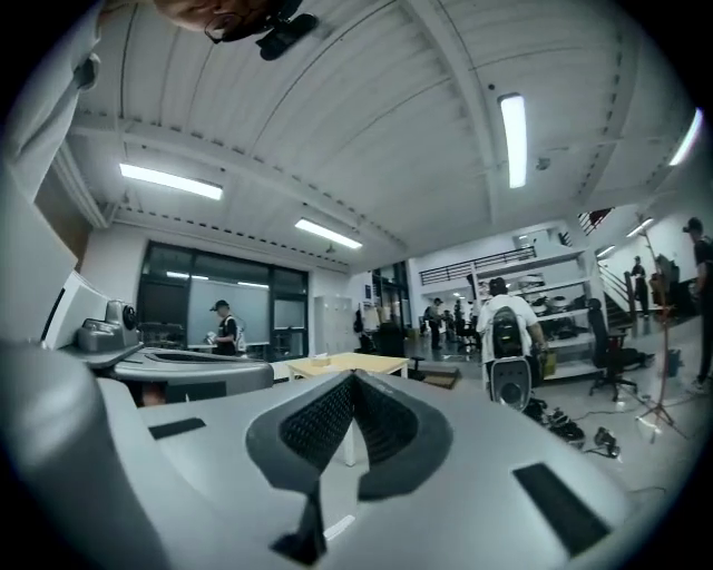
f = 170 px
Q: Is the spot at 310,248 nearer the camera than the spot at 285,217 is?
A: No.
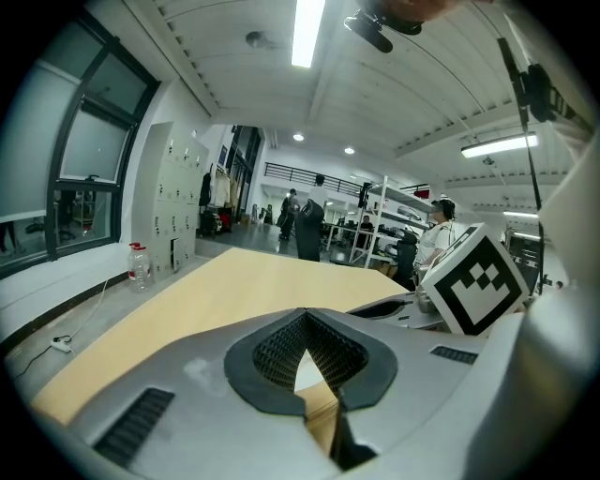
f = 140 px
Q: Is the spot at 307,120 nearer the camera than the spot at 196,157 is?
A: No.
